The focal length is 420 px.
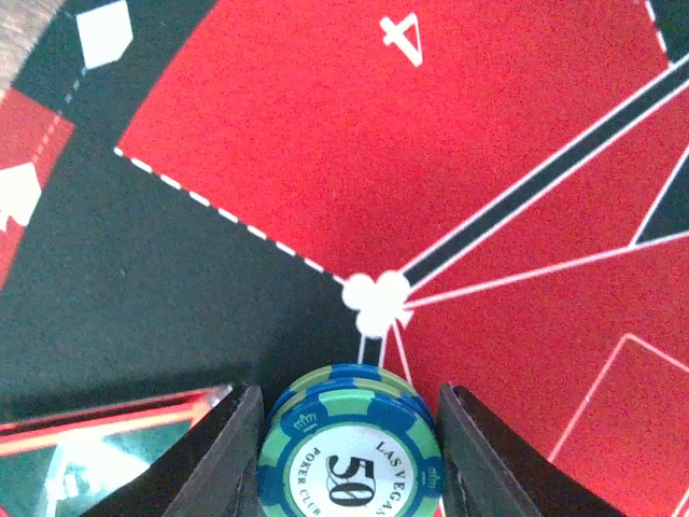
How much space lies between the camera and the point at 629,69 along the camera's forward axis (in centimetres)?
9.8

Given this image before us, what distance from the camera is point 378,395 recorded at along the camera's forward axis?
84 mm

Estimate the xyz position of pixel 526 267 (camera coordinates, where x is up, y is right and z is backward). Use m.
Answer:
(-0.002, 0.044, -0.100)

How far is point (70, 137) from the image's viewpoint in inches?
3.77

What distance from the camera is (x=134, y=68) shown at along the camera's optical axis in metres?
0.095

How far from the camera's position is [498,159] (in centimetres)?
9.8

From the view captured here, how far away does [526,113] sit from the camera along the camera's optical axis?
0.098 m

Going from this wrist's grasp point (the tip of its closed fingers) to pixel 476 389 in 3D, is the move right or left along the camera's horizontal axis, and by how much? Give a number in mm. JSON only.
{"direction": "right", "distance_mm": 31}

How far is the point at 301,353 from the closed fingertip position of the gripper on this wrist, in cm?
1.7

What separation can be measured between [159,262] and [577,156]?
10.1cm

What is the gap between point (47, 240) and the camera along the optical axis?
97 millimetres

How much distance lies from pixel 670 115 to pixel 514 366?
7.0cm

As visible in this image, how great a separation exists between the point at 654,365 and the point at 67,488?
142 millimetres

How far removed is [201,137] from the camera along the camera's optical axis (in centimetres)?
9.6

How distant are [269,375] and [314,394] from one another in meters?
0.018

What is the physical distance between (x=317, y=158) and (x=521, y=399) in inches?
2.97

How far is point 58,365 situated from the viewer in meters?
0.098

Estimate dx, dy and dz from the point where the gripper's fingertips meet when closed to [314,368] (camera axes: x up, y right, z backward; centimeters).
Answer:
(0.8, -0.8, -0.4)

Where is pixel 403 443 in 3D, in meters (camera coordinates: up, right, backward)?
(-0.029, 0.009, -0.065)

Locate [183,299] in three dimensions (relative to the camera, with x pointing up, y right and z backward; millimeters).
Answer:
(-10, -37, -98)

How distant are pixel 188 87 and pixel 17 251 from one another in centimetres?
5.5
